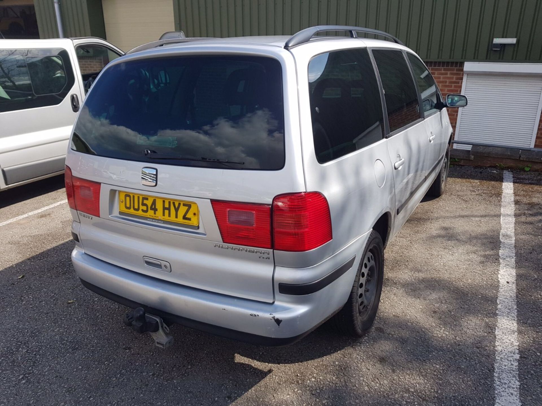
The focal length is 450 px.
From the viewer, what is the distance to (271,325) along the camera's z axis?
2.14m

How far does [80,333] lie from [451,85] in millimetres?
7104

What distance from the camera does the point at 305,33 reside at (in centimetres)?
248

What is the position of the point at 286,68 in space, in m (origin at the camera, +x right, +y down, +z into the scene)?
(0.07, -0.66, 2.18)

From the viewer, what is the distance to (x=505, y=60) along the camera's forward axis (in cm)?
716

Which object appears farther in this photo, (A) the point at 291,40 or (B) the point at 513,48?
(B) the point at 513,48

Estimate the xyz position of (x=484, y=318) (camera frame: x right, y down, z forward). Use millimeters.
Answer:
(1507, 814, 3154)

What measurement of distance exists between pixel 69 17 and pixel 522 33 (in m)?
10.5

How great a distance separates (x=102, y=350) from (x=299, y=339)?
55.8 inches

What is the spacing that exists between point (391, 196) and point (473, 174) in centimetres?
463

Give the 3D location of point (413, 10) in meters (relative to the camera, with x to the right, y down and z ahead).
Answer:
(2.42, -3.27, 7.60)

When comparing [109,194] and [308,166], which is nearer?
[308,166]

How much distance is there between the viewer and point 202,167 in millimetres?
2184

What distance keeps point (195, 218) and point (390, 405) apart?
1.44 metres

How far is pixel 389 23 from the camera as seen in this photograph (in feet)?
25.8

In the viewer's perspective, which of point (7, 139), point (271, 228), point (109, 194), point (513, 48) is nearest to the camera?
point (271, 228)

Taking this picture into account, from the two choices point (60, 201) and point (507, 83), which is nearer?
point (60, 201)

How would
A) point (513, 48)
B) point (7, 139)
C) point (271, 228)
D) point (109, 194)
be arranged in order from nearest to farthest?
point (271, 228) < point (109, 194) < point (7, 139) < point (513, 48)

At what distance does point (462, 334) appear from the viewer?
298 cm

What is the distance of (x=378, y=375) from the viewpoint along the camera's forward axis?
2.62 m

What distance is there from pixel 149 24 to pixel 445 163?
848 cm

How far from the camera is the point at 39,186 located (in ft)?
21.5

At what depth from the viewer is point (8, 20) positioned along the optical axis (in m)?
14.7
